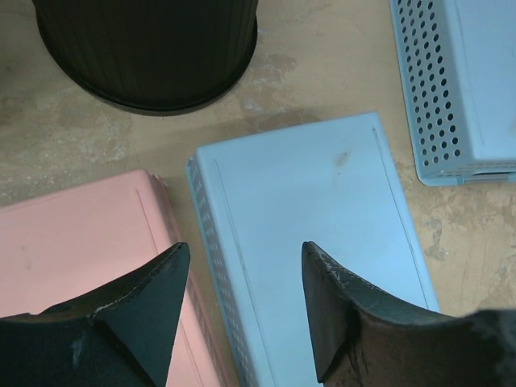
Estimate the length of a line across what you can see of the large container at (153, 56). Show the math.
Actual span ≈ 20.6 cm
Edges: (53, 57), (250, 57)
Span in pixels = 250 − 53 = 197 px
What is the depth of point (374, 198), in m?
0.30
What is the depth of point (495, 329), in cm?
3.4
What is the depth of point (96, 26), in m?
0.23
